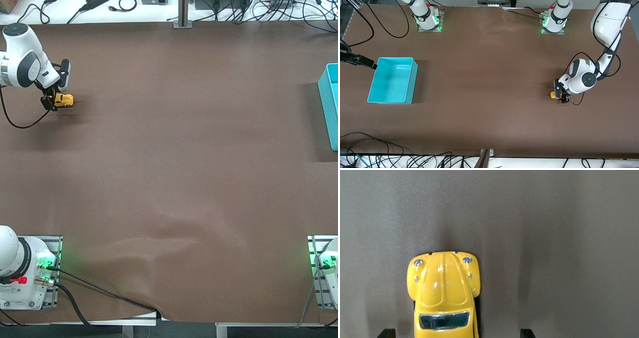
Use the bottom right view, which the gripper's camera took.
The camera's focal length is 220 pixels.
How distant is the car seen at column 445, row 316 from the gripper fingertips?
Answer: 1.6 in.
